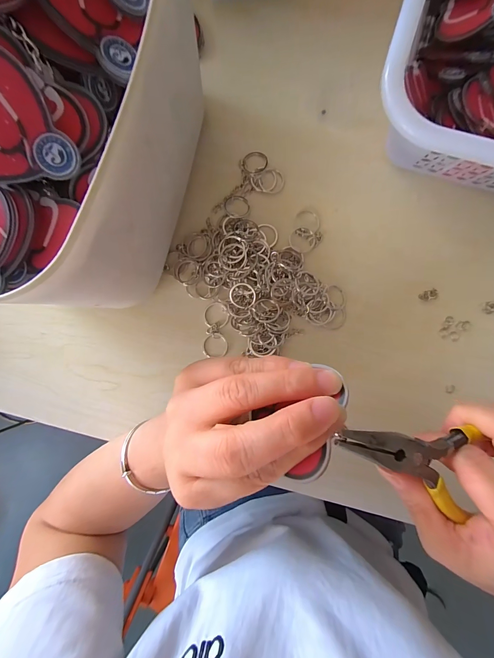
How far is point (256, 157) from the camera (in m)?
0.273
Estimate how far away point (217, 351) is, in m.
0.277
